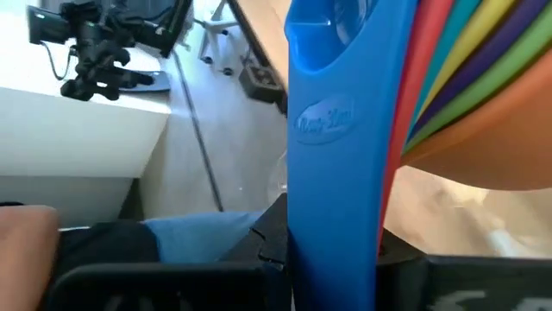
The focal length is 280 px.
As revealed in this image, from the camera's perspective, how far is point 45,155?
2783mm

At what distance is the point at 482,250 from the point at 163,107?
10.439 ft

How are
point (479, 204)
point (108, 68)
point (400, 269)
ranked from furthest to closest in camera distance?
point (108, 68)
point (479, 204)
point (400, 269)

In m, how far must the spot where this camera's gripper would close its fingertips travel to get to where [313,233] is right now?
0.042

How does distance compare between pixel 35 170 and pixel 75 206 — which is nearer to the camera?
pixel 35 170

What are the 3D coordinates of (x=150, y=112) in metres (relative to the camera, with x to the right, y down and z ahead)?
(-1.370, -0.455, 2.911)

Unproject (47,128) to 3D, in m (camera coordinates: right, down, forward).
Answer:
(-2.184, -0.261, 2.584)

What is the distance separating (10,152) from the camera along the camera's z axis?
262.6cm

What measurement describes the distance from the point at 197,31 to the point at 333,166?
295.1 centimetres

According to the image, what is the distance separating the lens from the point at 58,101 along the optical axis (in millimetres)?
2439

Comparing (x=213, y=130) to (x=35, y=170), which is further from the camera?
(x=35, y=170)

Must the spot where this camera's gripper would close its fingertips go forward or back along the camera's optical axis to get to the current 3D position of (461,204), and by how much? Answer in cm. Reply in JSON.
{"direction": "forward", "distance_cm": 11.8}

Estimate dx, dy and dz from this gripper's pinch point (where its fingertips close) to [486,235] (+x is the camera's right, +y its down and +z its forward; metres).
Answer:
(0.148, 0.042, 0.104)

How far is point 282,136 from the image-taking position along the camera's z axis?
162.6cm

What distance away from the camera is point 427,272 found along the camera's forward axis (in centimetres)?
3.8

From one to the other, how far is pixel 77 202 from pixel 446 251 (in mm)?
4239

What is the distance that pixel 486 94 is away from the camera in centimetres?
7.1

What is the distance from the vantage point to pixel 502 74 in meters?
0.068

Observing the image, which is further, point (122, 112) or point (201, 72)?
point (122, 112)

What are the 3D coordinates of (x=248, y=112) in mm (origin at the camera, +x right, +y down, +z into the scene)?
(-221, -294, 1895)

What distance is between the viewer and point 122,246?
0.688 metres

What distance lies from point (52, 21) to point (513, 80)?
29.86 inches

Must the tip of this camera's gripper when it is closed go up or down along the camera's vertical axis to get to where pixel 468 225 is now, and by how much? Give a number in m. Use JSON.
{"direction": "down", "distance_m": 0.037}

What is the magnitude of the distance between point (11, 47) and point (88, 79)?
2.573 metres

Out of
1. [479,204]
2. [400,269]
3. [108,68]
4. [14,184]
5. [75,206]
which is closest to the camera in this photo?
[400,269]

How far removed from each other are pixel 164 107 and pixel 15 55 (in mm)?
1211

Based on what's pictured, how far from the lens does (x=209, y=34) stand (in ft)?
7.710
